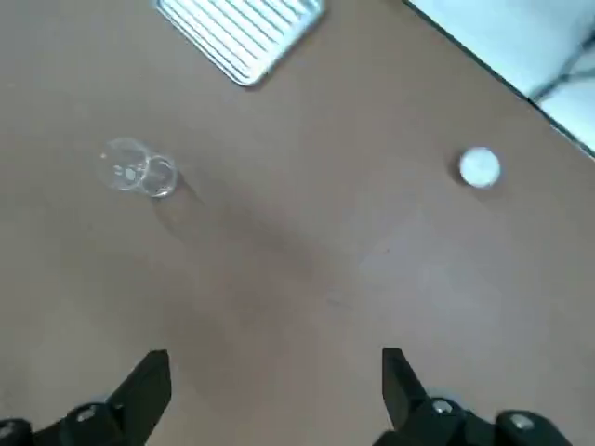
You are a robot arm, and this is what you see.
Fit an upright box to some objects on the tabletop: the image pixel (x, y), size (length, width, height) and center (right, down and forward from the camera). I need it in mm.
1. clear glass: [125, 163]; [132, 76, 89]; [-276, -91, 580] mm

